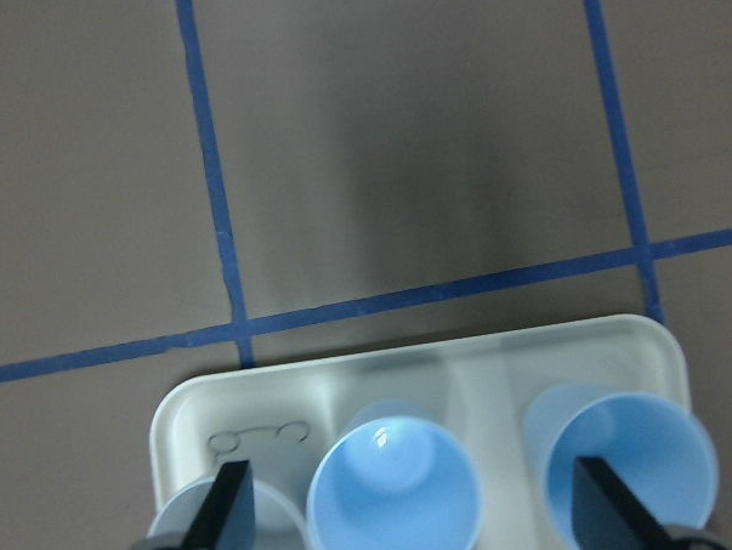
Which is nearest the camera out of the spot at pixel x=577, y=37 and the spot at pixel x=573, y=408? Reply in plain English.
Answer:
Of the spot at pixel x=577, y=37 and the spot at pixel x=573, y=408, the one in front from the camera's view is the spot at pixel x=573, y=408.
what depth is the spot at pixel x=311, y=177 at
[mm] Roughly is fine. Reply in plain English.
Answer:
The distance from the camera to the spot at pixel x=311, y=177 is 323 millimeters.
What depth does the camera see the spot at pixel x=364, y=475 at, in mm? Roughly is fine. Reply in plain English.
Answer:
From where the picture was taken, the spot at pixel x=364, y=475 is about 305 millimeters away.
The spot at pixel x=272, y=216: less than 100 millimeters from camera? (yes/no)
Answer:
no
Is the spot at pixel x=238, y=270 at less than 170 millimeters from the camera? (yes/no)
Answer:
no
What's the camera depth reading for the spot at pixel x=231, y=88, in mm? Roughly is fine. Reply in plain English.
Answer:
The distance between the lens and the spot at pixel x=231, y=88 is 323 millimeters.
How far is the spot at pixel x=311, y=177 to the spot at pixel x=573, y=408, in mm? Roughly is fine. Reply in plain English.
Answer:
Taking depth into account, the spot at pixel x=311, y=177 and the spot at pixel x=573, y=408 are 184 millimeters apart.
